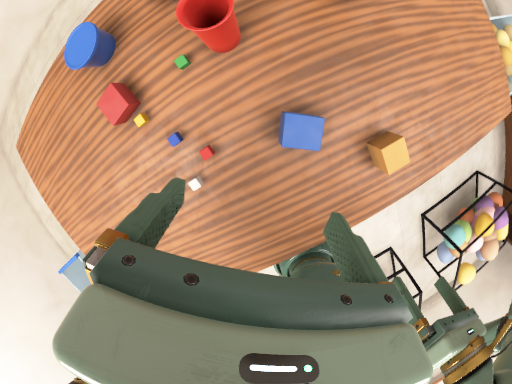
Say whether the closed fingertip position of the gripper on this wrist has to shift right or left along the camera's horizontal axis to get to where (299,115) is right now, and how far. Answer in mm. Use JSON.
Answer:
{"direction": "right", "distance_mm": 70}

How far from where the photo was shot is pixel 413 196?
130.2 centimetres

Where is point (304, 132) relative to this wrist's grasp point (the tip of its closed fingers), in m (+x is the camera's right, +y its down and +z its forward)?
(0.080, -0.112, 0.184)

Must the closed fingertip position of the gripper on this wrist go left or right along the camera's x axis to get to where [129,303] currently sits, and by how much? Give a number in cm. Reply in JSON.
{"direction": "left", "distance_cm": 3.4}

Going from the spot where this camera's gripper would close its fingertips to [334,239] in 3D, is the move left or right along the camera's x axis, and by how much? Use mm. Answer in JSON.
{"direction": "right", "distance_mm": 54}

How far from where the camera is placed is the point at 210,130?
0.395 m

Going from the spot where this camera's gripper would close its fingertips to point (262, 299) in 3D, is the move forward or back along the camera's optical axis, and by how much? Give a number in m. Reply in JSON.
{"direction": "back", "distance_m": 0.098}

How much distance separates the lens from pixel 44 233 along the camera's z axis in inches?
58.14

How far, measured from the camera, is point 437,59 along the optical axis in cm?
29.5

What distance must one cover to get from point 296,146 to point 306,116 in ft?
0.179

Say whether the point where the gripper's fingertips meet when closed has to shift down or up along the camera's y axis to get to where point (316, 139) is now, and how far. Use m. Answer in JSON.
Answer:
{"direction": "up", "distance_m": 0.102}

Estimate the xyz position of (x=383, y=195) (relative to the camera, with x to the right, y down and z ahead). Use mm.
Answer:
(314, 9, 448)

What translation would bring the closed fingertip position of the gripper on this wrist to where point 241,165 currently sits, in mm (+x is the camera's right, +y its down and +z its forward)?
(-32, -66, 273)

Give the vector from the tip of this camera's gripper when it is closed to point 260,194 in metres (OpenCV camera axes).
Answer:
(0.008, -0.006, 0.299)

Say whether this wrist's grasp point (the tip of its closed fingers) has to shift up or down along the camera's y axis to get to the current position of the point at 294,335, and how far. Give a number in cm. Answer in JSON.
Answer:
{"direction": "down", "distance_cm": 2.6}

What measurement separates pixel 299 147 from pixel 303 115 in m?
0.056

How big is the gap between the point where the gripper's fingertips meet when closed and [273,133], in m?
0.277

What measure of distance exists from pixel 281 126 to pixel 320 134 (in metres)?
0.071

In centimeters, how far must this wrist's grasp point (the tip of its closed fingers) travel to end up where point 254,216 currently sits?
32.5

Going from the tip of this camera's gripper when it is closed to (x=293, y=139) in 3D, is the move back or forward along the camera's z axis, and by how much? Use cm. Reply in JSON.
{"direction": "forward", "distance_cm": 19.0}
